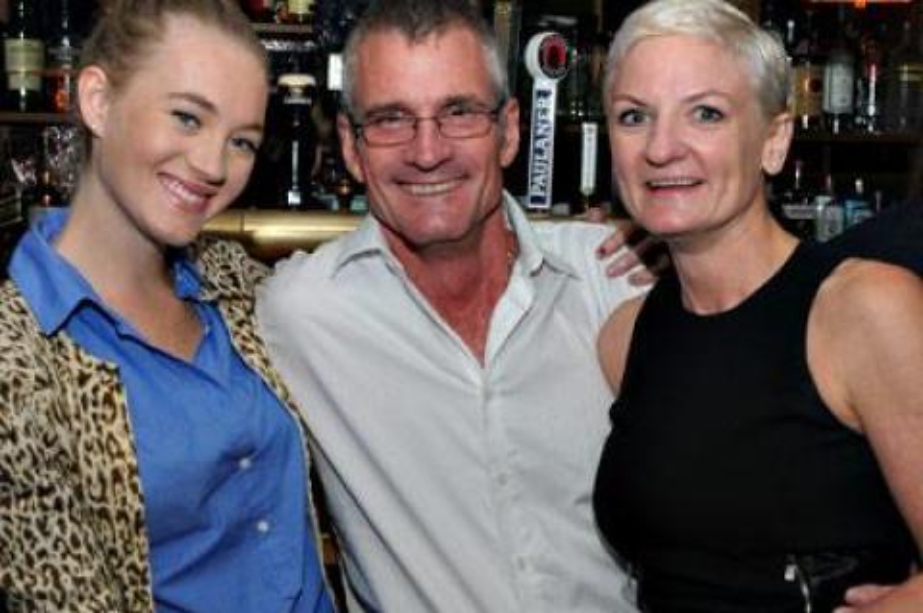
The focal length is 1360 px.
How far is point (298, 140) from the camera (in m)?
3.230
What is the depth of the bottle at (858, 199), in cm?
340.0
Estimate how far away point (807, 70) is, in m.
3.525
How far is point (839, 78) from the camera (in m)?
3.525
